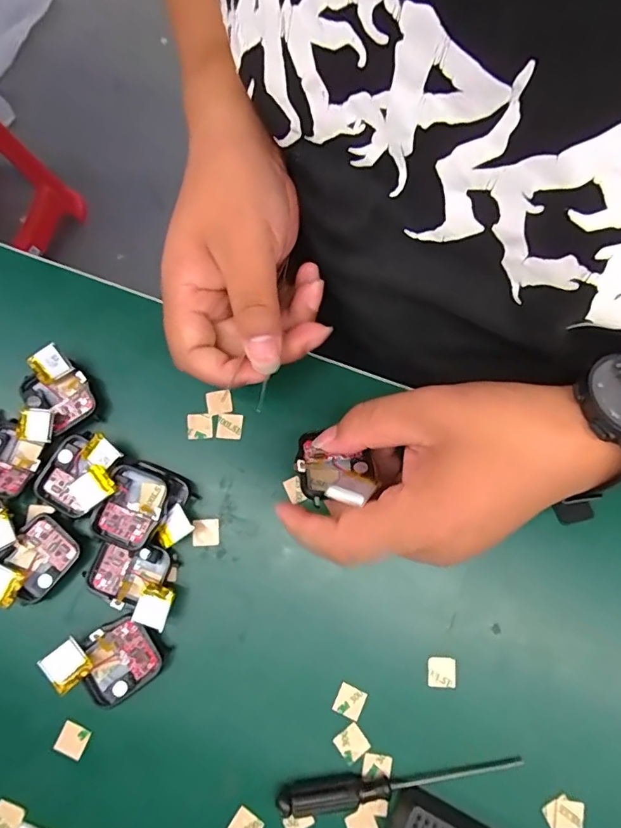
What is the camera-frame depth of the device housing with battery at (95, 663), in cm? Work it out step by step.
Opposite edges: (61, 694), (150, 628)
Actual size parallel to the image plane ~ 6.0 cm
Size in pixels = sqrt((150 - 61)**2 + (694 - 628)**2) = 111 px
Focal length ~ 490 px
Depth = focal length * actual size / size in pixels = 490 * 6.0 / 111 = 26.5 cm
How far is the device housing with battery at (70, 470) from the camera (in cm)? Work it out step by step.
Opposite edges: (106, 438), (58, 510)
Actual size parallel to the image plane ~ 5.0 cm
Size in pixels = sqrt((106 - 58)**2 + (510 - 438)**2) = 87 px
Depth = focal length * actual size / size in pixels = 490 * 5.0 / 87 = 28.2 cm
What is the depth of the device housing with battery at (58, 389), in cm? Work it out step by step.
Opposite edges: (28, 357), (86, 419)
Actual size parallel to the image plane ~ 5.1 cm
Size in pixels = sqrt((86 - 28)**2 + (419 - 357)**2) = 85 px
Depth = focal length * actual size / size in pixels = 490 * 5.1 / 85 = 29.4 cm
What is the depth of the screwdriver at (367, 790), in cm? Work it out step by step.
Opposite edges: (275, 799), (521, 765)
Actual size parallel to the image plane ~ 13.2 cm
Size in pixels = sqrt((521 - 275)**2 + (799 - 765)**2) = 248 px
Depth = focal length * actual size / size in pixels = 490 * 13.2 / 248 = 26.1 cm
